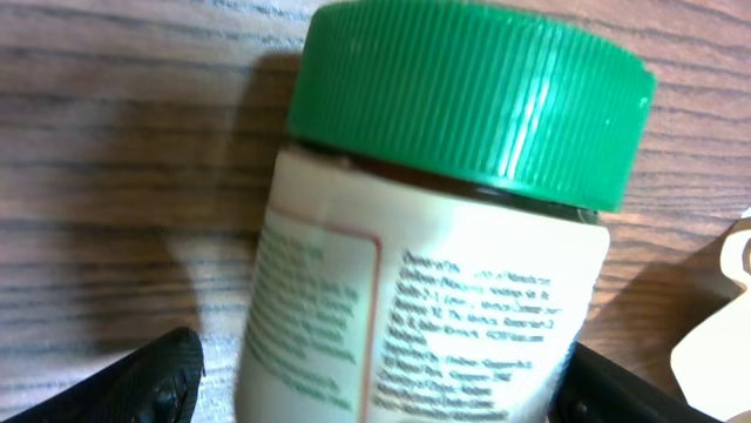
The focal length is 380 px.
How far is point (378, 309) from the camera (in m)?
0.060
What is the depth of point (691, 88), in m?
0.161
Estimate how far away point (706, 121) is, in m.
0.171
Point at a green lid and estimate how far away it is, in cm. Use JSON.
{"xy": [462, 89], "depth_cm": 5.5}
